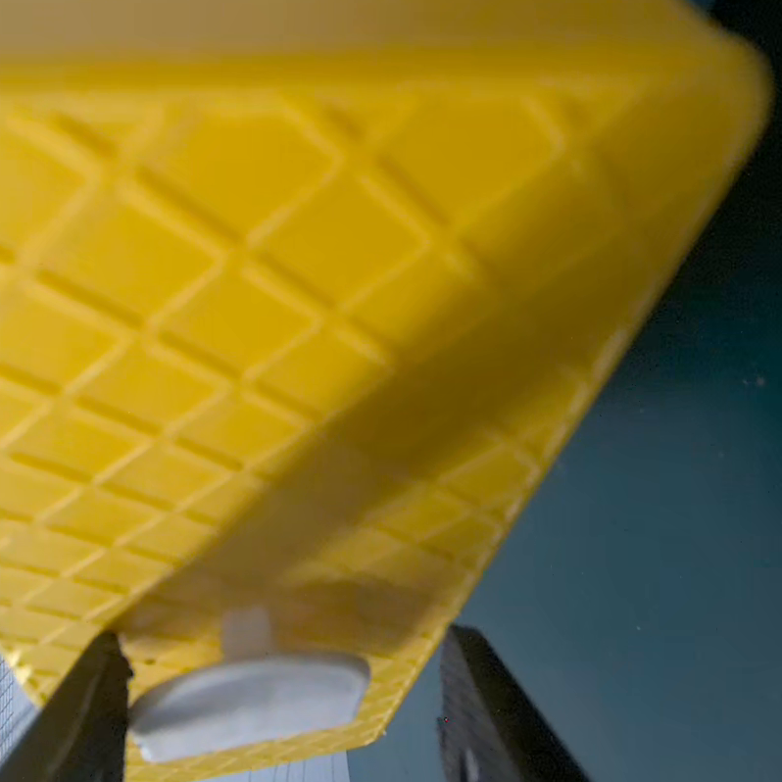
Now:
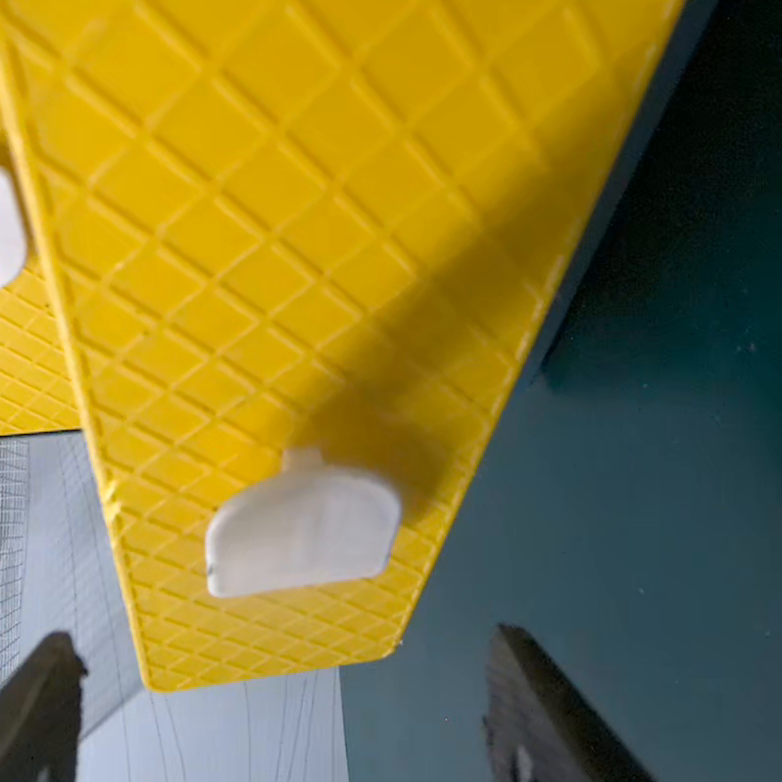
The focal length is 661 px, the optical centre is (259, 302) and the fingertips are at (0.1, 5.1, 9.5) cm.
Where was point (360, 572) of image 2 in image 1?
[323, 726]
